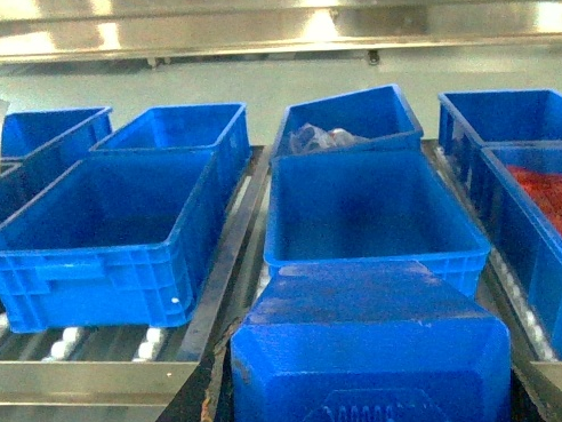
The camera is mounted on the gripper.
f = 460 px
**How far is the spot at x=238, y=304 from me, looking through this camera? Give it in centimetres. Leave out the unit.**
85.8

**Measure the spot at x=464, y=237 to the spot at x=238, y=304, straight line. Give it in centimetres. Leave out the unit.**
42.1

**The spot at x=74, y=371 vs the spot at x=448, y=363: is the first one nearer the camera? Write 1 for yes and 0 for no.**
0

**What distance separates the spot at x=208, y=26 from the camera? Give it in centimetres. Leave out the unit.**
39.0

**depth from camera for the spot at x=464, y=237
Give it in centimetres. Leave out the unit.**
71.0

**At what distance from the camera does the spot at x=14, y=12 appear? Give it in centimetres. Leave out the unit.**
40.6

